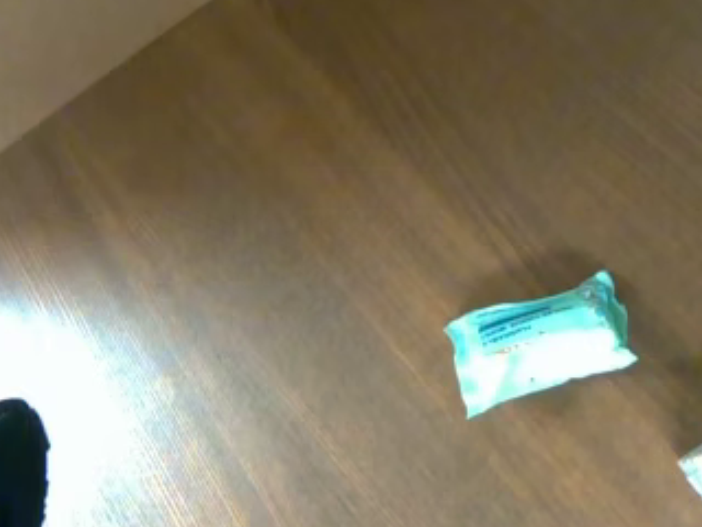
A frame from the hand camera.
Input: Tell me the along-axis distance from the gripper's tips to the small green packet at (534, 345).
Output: 0.290 m
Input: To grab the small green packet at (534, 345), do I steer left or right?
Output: Right
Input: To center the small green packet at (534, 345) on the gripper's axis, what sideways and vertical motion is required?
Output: Right by 0.056 m, down by 0.216 m
